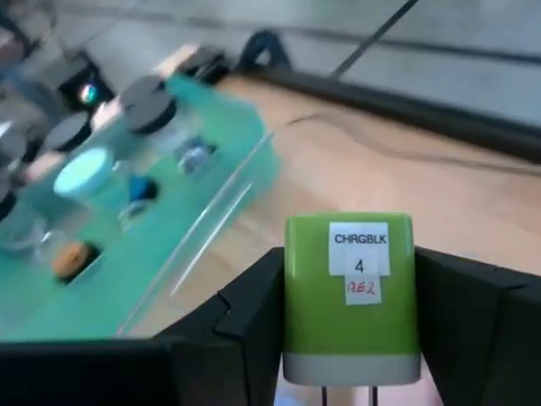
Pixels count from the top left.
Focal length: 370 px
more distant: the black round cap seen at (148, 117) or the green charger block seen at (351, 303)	black round cap
